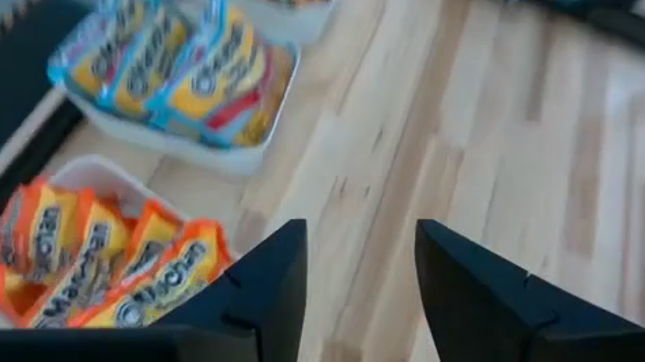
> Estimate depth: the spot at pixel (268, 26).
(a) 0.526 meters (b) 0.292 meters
a
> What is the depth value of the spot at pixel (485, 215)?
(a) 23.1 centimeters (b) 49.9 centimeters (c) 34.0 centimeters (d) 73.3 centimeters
b
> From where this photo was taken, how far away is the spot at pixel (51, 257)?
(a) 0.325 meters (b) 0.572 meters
a
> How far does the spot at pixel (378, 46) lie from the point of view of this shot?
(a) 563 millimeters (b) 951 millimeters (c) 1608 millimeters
a
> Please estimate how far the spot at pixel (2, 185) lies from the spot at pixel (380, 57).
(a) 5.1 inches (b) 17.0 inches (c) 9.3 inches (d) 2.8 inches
b
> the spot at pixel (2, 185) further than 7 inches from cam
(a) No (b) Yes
b
